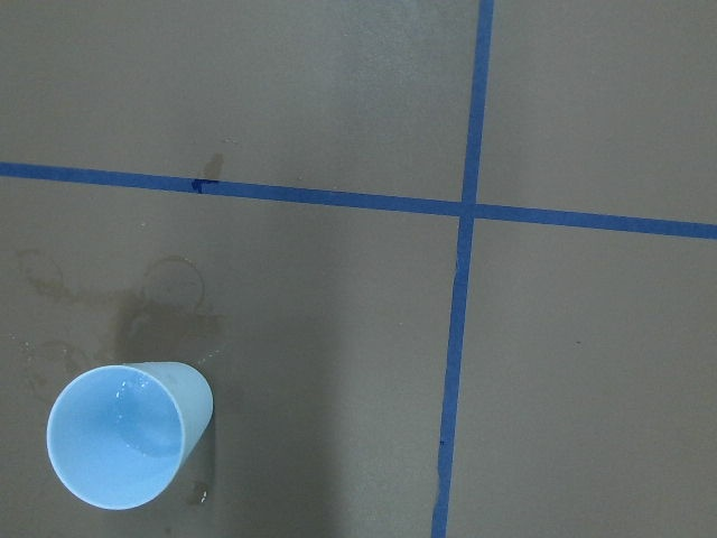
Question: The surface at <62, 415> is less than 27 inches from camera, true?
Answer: Yes.

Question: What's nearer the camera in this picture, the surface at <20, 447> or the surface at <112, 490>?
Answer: The surface at <112, 490>.

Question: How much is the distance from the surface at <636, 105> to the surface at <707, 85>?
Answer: Around 2.0 inches.

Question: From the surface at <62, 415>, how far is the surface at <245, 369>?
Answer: Around 4.5 inches.

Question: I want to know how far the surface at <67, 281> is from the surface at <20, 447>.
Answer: Around 4.8 inches.

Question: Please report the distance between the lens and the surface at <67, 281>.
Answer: Around 14.3 inches.

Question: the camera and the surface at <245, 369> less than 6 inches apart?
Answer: No.

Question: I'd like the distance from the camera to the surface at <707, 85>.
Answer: Around 13.8 inches.

